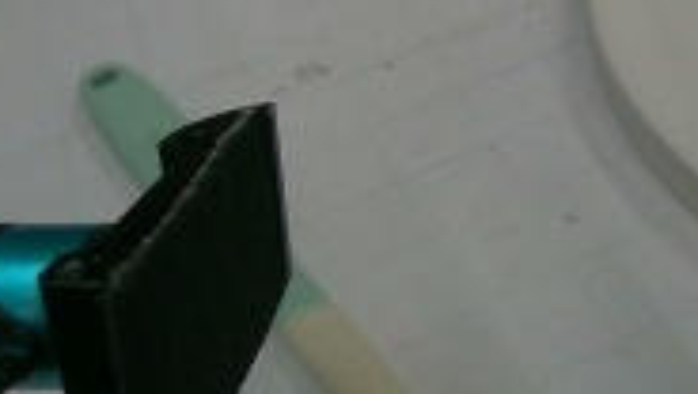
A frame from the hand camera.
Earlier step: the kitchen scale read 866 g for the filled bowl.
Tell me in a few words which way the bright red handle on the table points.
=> The handle is green, pointing up-left.
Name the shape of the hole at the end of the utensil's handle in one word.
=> Oval
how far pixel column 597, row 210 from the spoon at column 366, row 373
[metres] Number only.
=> 0.057
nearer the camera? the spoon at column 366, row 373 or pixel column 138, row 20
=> spoon at column 366, row 373
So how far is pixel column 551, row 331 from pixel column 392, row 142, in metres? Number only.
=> 0.063
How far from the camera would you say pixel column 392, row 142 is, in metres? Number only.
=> 0.196
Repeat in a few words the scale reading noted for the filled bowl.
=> 866 g
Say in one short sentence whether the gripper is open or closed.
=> I can't tell, because only one black gripper part is clearly in view.
